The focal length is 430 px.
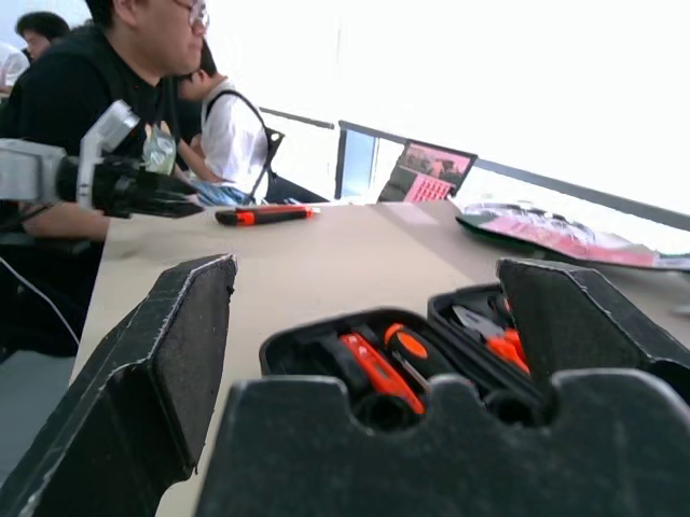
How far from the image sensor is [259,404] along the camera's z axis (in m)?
0.05

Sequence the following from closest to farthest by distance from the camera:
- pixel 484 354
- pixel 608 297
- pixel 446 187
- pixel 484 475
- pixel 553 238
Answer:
pixel 484 475, pixel 608 297, pixel 484 354, pixel 553 238, pixel 446 187

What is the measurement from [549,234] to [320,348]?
0.44 meters

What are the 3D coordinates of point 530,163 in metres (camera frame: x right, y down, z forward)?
(0.451, -0.216, 1.005)

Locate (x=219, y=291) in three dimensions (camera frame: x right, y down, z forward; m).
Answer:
(-0.025, 0.008, 0.091)

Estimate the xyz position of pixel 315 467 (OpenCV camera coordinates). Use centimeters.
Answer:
(-0.2, 2.0, 4.0)

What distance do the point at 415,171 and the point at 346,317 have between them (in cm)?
88.2

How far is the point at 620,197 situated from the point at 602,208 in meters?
0.04

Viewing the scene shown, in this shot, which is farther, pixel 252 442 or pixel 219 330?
pixel 219 330

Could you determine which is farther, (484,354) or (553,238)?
(553,238)

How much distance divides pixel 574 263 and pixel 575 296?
546 mm

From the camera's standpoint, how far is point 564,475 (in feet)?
0.13

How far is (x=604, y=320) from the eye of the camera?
65mm

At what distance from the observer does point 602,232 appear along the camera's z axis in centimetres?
65.2

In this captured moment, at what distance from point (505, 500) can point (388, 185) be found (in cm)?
123.3

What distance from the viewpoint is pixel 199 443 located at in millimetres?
71

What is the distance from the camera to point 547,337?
0.08 metres

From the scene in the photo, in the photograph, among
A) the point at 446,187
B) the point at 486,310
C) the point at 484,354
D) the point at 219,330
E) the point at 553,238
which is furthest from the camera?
the point at 446,187

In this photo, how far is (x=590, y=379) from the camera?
0.163ft

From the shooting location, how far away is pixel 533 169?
1000 mm

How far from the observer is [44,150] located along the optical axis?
0.43 metres

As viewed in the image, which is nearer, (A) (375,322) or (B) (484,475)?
(B) (484,475)
